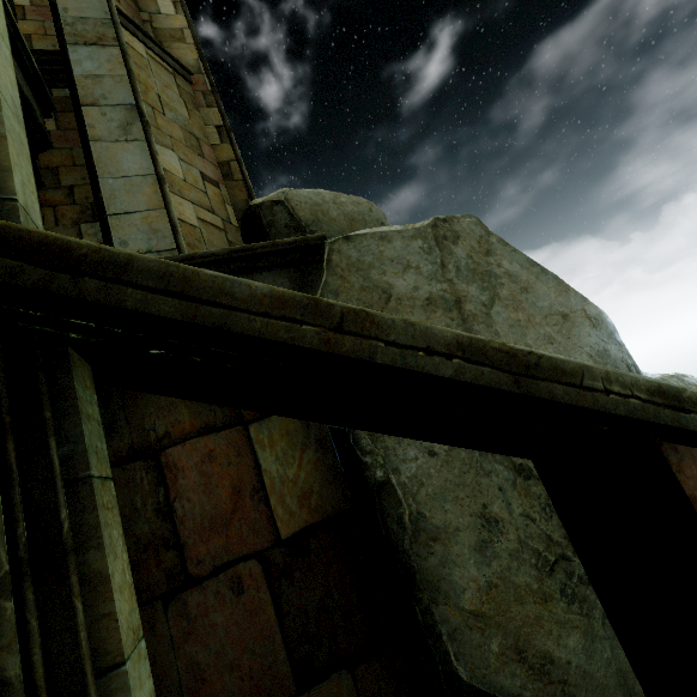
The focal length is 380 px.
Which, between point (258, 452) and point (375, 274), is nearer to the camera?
point (258, 452)

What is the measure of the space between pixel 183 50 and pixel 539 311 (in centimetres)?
806

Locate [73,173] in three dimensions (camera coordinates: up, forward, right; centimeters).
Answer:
(231, 508, -362)

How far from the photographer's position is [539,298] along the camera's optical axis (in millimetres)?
4436

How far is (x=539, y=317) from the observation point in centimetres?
431

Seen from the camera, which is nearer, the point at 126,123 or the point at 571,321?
the point at 571,321

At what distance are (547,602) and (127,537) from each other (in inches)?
144

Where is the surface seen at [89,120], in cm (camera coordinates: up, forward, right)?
(285, 481, -323)

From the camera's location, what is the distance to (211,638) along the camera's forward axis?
318cm

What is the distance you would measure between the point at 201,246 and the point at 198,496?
3.26m

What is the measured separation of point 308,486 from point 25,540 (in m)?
2.92

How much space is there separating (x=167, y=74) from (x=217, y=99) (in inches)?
33.9

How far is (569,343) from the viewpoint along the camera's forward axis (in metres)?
4.28

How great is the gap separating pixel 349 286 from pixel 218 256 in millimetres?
1546

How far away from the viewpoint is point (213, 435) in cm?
375

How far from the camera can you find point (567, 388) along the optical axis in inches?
55.7

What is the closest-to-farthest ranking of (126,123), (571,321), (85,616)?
(85,616), (571,321), (126,123)

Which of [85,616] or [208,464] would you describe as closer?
[85,616]

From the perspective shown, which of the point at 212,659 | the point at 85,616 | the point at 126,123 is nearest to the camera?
the point at 85,616

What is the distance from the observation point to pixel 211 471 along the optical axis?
363 centimetres

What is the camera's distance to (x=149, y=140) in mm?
4885

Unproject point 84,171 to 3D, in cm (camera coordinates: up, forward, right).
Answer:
(235, 512, -351)

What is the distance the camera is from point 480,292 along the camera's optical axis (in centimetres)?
424
